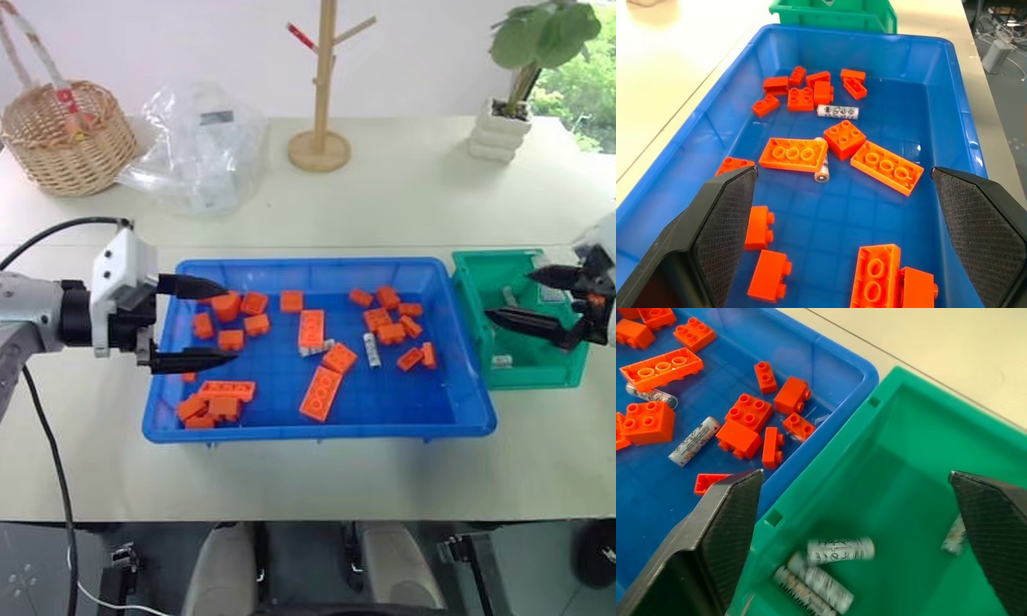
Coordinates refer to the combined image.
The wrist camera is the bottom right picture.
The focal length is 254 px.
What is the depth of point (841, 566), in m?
0.19
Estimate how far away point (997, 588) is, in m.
0.07
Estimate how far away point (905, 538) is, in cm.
19.7
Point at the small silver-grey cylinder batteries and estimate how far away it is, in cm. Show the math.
Location: (840, 549)
Endpoints: (806, 552), (875, 548)
Size in pixels = sqrt((875 - 806)^2 + (552 - 548)^2) = 69 px
True size ≈ 5.1 cm
Depth = focal length * true size / size in pixels = 254 * 5.1 / 69 = 18.8 cm
